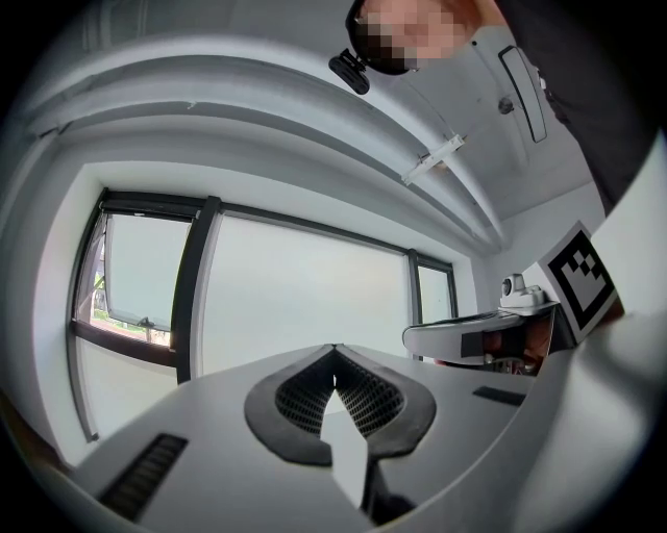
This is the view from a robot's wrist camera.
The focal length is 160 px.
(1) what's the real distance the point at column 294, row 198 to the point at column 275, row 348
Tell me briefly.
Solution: Straight line: 0.834 m.
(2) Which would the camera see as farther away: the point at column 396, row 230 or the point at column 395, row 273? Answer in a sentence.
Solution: That would be the point at column 395, row 273.
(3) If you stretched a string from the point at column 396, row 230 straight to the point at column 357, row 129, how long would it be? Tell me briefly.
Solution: Around 0.720 m, point to point.
